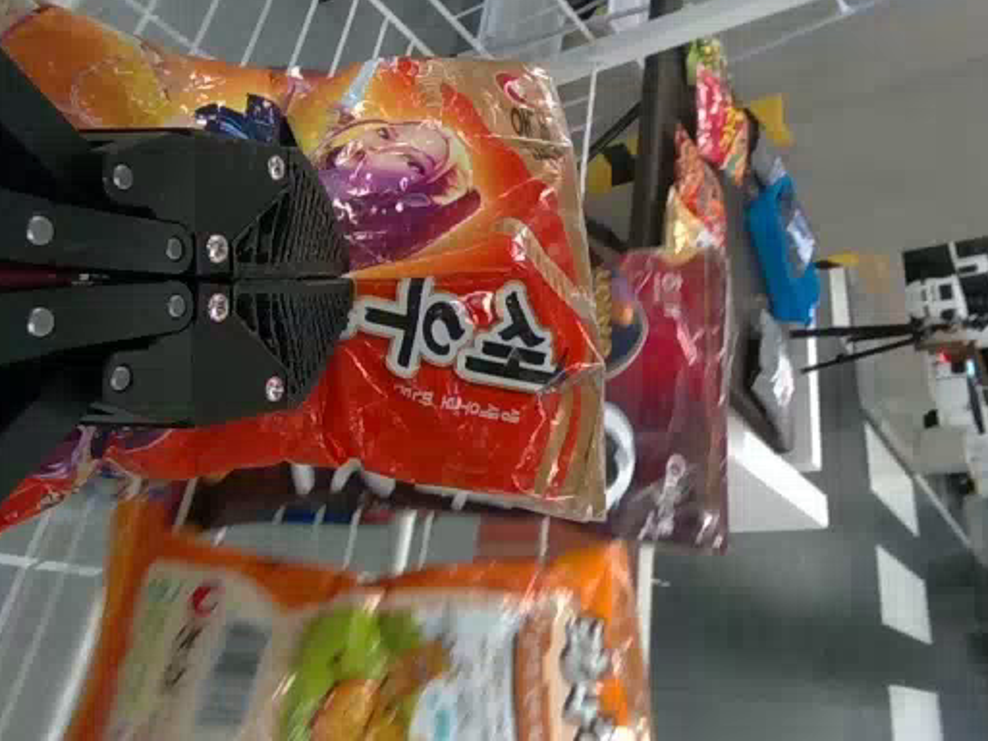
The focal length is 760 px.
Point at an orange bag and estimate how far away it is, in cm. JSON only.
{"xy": [224, 643], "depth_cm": 25.7}
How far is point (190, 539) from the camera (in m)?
0.282
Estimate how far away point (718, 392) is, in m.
0.379
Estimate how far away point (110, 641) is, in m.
0.270
